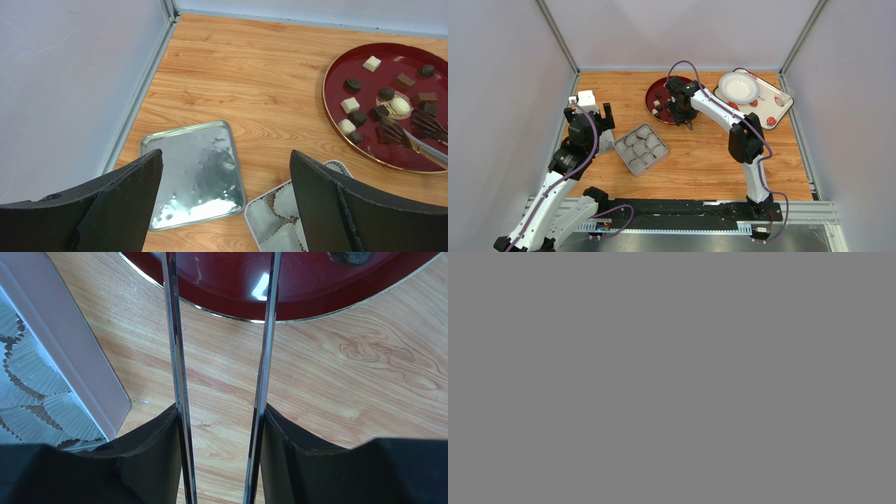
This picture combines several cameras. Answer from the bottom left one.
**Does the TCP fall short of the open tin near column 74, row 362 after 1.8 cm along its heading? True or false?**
True

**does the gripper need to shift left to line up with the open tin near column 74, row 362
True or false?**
True

